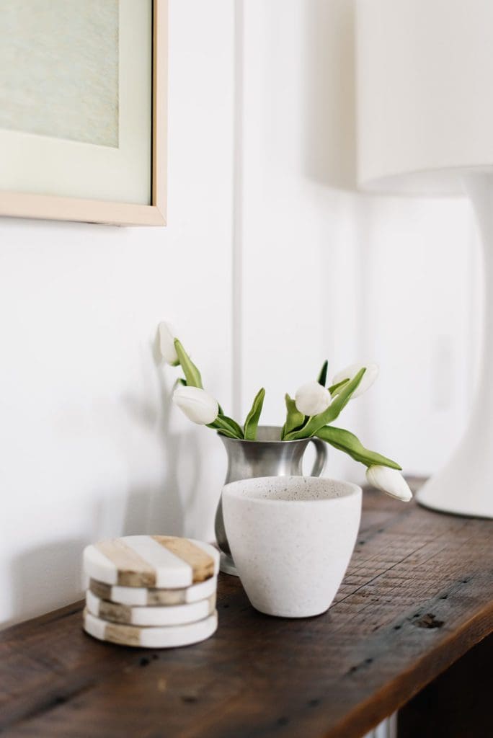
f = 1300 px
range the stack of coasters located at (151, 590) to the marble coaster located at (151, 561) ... 30 mm
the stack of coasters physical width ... 91 mm
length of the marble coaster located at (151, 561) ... 96 mm
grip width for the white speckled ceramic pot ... 106 mm
